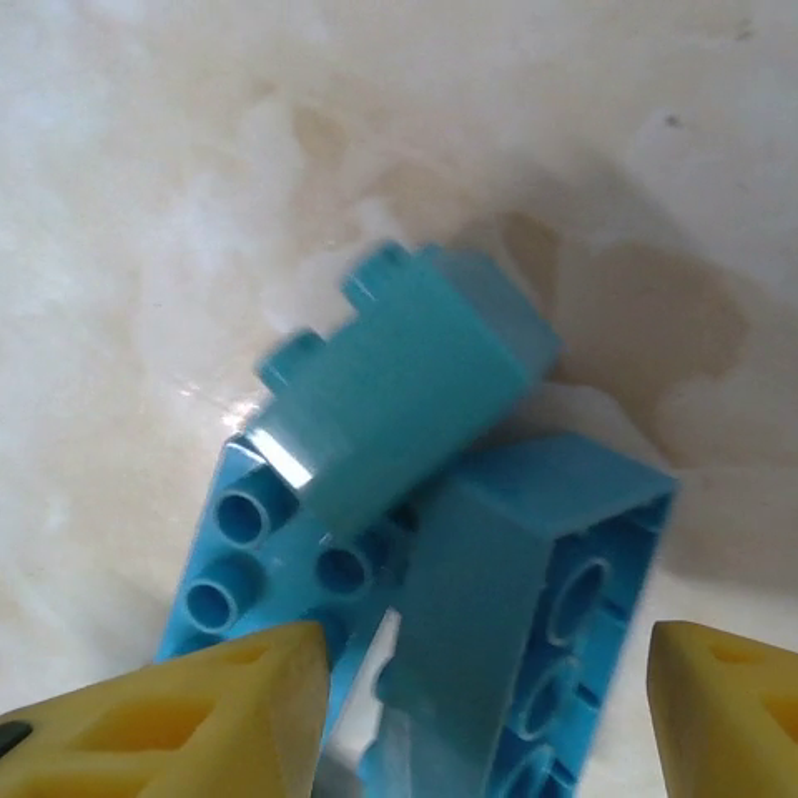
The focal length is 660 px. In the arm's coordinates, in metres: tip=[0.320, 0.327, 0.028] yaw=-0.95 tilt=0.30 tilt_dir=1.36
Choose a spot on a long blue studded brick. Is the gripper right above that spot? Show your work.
Long blue studded brick: pixel (539, 532)
Going straight down, the gripper lands at: (490, 653)
Error right in the image ≈ 0.009 m
Error up in the image ≈ 0.026 m
Image right, in the arm's axes = (cos(yaw), sin(yaw)) = (cos(-0.95), sin(-0.95)) = (0.582, -0.813)
Image up, in the arm's axes = (-sin(yaw), cos(yaw)) = (0.813, 0.582)
Move = error right × image right + error up × image up = 0.009 × (0.582, -0.813) + 0.026 × (0.813, 0.582) = (0.026, 0.008) m
New position = tip + move = (0.320, 0.327) + (0.026, 0.008) = (0.346, 0.335) m
Length of the move = √(0.026² + 0.008²) = 0.027 m
Lined up (within 0.02 m)? 0.027 ≥ 0.02, so no
